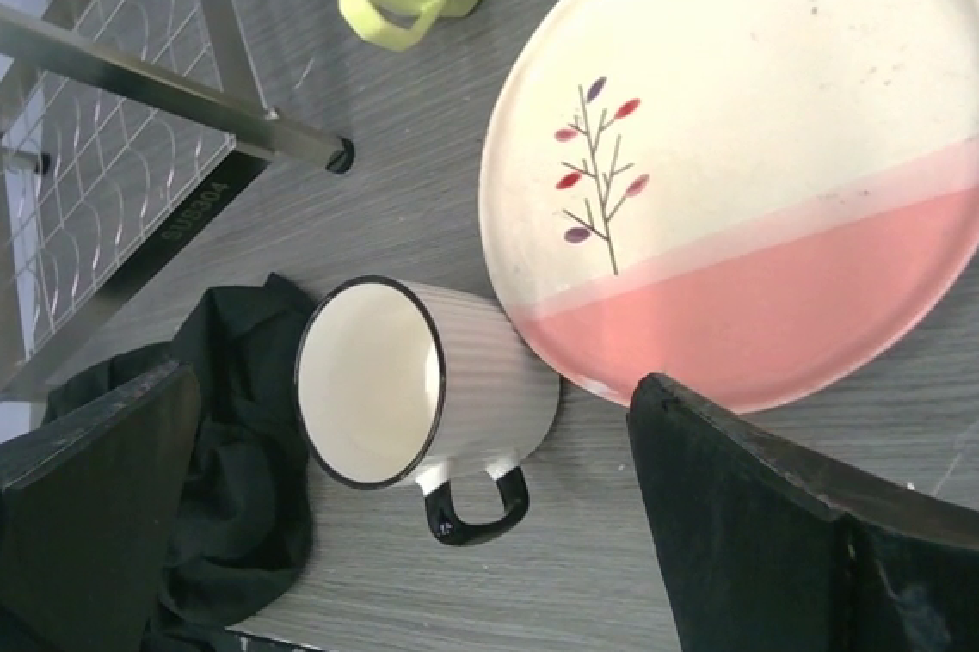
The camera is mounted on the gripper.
**Given that the mug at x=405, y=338 won't move, must the plate at x=745, y=171 go left or right to reach it?**
Left.

**The black cloth at x=238, y=553 stays put; if you carried the mug there, would you move it right or left across the image?**
Left.

**Direction in the image for moving the black cloth at x=238, y=553 to the mug? Answer up or down.**
Up.

**Suppose the plate at x=745, y=171 doesn't move. Would the black cloth at x=238, y=553 have to travel farther from the camera or closer to the camera to reach it?**
Closer.

**Starting at the black cloth at x=238, y=553 in the picture, would you move down or up to reach the plate at x=745, y=171?**
Up.

